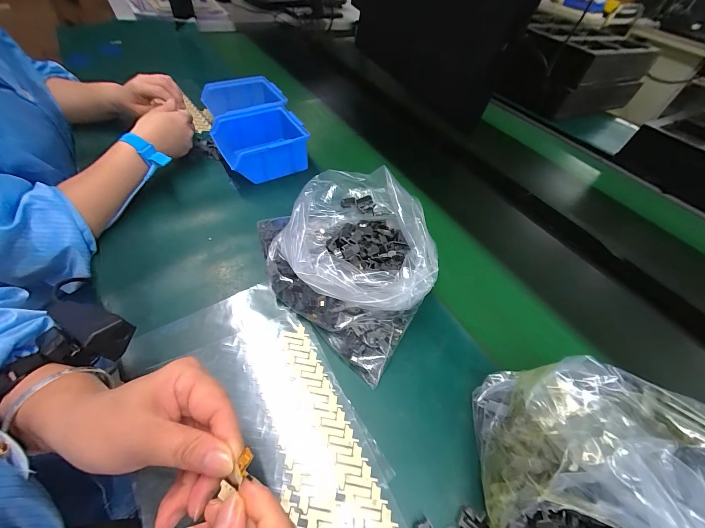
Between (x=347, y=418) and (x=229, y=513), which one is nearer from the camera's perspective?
(x=229, y=513)

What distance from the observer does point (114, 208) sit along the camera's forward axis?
423 millimetres

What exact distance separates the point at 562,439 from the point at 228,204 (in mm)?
476

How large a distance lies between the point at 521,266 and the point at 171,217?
611mm

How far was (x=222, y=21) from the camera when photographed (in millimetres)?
912

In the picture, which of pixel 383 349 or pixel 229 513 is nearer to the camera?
pixel 229 513

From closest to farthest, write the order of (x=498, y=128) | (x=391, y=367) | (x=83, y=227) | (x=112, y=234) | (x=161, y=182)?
(x=391, y=367) → (x=83, y=227) → (x=112, y=234) → (x=161, y=182) → (x=498, y=128)

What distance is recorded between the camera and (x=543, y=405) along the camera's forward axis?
241mm

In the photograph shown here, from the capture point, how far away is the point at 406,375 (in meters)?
0.319

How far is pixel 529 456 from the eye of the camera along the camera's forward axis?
22.8 centimetres

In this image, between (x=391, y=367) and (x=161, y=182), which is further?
(x=161, y=182)

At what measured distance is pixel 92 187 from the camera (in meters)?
0.403

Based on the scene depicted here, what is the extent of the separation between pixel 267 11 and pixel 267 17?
0.060ft

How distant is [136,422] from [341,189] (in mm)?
311

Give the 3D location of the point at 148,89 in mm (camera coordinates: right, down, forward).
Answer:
(-326, -278, 478)

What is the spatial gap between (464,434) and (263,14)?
1373 millimetres

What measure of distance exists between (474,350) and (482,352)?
0.035 feet

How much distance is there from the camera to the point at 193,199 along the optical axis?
45.9 centimetres

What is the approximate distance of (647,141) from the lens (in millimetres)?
678

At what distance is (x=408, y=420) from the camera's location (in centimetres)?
29.3

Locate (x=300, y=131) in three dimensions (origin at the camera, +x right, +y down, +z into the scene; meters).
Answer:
(-0.085, -0.216, 0.488)

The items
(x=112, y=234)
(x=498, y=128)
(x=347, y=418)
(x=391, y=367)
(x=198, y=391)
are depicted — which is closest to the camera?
(x=198, y=391)

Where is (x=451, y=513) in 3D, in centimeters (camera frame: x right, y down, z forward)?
(8.2, 20.9, 25.0)
